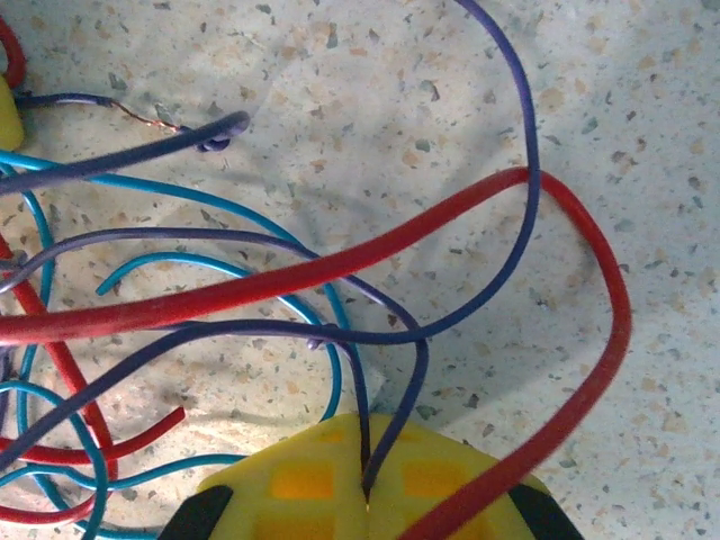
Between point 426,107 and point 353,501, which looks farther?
point 426,107

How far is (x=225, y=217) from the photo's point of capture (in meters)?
0.091

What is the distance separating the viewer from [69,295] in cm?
9.6

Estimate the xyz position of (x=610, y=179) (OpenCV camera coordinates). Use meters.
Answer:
(0.048, -0.019, 0.085)

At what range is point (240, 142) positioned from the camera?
8.9 centimetres

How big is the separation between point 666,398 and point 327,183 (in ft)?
0.269

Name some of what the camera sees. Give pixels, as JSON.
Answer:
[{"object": "light blue wire", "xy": [191, 259]}, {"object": "purple wire", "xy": [532, 180]}, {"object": "red strand", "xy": [338, 268]}]

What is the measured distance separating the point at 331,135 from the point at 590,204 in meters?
0.053

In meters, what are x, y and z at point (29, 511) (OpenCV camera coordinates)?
(-0.077, 0.055, 0.102)

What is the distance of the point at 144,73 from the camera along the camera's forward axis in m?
0.089

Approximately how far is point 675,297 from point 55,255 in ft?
0.416

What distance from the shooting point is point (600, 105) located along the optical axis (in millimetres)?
84

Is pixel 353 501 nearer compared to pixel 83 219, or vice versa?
pixel 353 501

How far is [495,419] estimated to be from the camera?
0.303 ft

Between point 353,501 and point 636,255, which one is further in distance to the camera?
point 636,255

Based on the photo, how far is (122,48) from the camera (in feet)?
0.291

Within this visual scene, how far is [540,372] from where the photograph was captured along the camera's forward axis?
0.297 ft

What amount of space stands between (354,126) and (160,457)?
84 millimetres
